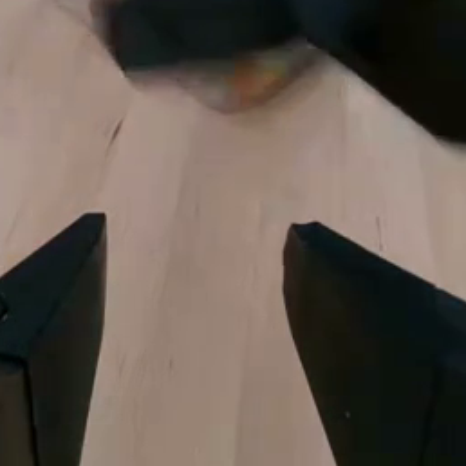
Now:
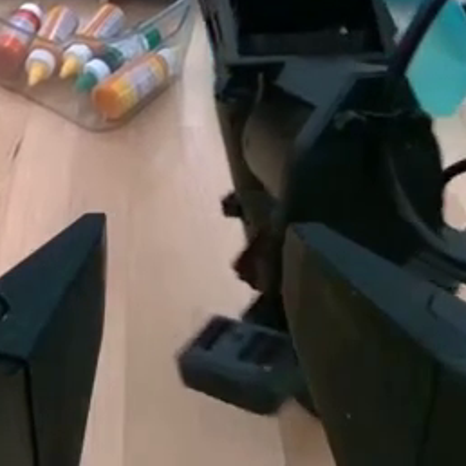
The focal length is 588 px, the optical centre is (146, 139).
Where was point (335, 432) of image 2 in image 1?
on the gripper
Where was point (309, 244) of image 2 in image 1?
on the gripper
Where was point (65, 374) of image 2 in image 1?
on the gripper
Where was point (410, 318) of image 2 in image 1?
on the gripper
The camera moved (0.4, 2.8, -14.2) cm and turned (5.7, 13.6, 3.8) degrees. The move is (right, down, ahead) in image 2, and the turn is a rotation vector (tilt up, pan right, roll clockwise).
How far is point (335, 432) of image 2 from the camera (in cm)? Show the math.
In image 1: it moves with the camera, so can't triangulate
Depth by eye ≈ 8.4 cm
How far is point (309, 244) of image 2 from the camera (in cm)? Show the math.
In image 1: it moves with the camera, so can't triangulate
Depth by eye ≈ 9.1 cm
